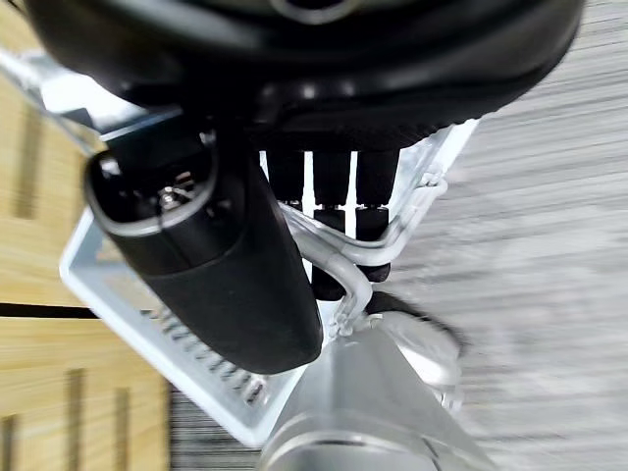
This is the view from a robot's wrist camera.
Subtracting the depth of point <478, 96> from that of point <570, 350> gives four hundred eighty-eight millimetres.
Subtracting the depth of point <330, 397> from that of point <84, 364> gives three hundred millimetres.
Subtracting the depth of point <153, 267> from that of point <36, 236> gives three hundred fifty-three millimetres.
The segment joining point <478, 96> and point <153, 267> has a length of sixty-eight millimetres.
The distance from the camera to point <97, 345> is four hundred seventy-six millimetres.
